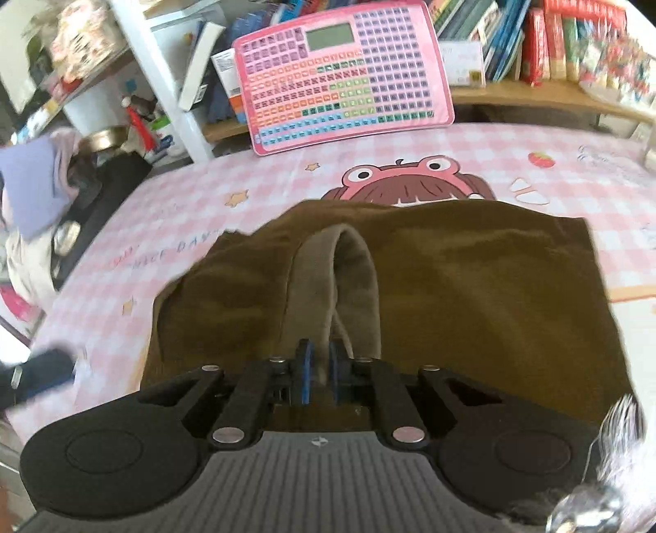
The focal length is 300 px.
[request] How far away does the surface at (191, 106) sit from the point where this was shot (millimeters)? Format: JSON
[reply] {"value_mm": 433}
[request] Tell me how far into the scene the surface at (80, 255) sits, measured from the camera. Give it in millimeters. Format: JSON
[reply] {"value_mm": 459}
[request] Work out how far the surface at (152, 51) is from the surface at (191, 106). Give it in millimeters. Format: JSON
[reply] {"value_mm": 135}
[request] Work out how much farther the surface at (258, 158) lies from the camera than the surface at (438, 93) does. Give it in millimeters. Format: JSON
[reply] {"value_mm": 100}
